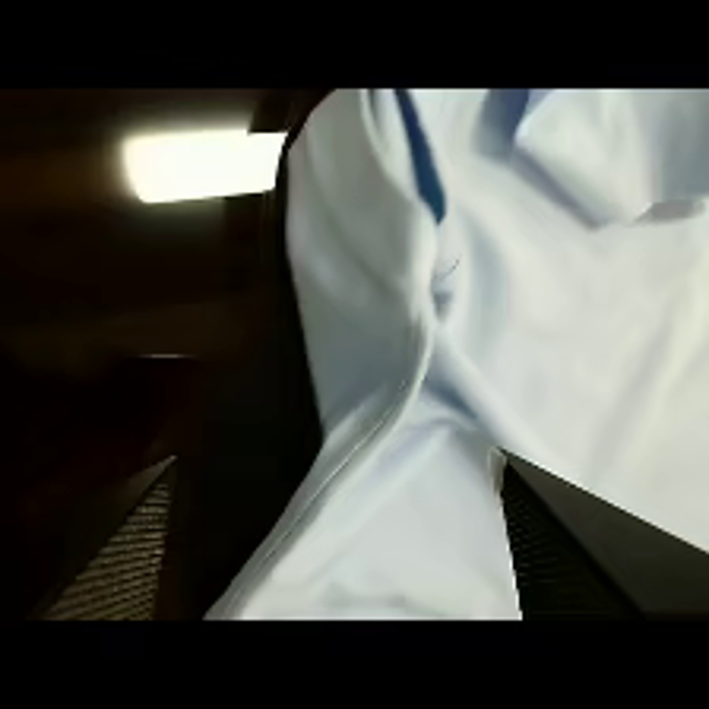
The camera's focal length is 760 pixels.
What distance separates pixel <238, 454> from the camera?
251 mm, roughly.
Distance of pixel <577, 163> from the lens?
Its depth is about 294 mm.
Is pixel <685, 156> farther from the camera than pixel <36, 365>?
yes
